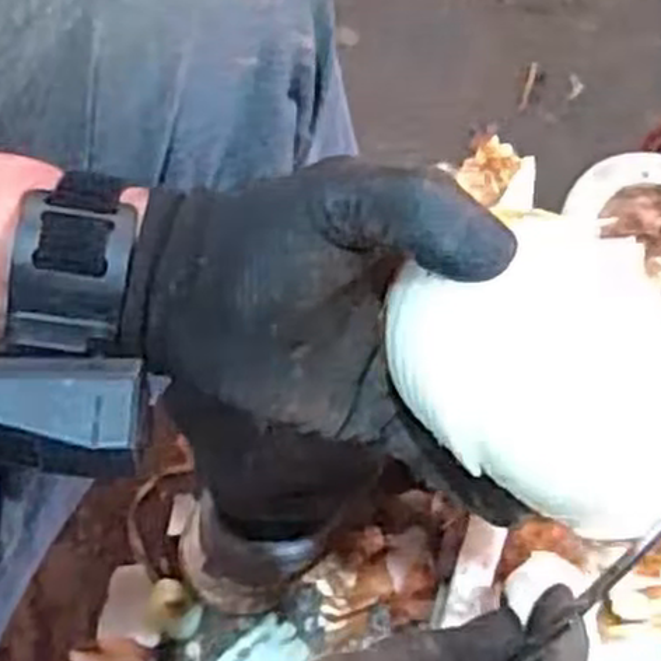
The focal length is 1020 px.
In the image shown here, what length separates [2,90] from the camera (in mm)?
347

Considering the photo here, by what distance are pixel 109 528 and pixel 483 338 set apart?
0.516 meters

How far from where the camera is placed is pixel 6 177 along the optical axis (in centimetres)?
32.6

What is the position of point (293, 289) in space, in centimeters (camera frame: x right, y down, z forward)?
(-1.2, -1.3, 32.0)

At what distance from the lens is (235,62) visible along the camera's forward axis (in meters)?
0.366

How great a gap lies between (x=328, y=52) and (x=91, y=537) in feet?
1.526

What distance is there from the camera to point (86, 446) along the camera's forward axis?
1.012 ft

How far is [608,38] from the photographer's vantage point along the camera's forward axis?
2.861 feet

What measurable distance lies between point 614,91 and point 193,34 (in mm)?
592

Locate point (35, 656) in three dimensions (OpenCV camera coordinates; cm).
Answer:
(-20.6, 22.6, 73.8)

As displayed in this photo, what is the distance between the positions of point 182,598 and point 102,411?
0.473 m

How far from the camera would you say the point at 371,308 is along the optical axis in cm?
35.5

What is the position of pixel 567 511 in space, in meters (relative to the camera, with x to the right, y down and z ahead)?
(0.072, 0.054, 0.310)

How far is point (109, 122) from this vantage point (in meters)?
0.354

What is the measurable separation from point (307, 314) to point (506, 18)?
0.627 metres

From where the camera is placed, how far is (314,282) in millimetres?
321

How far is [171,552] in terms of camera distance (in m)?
0.760
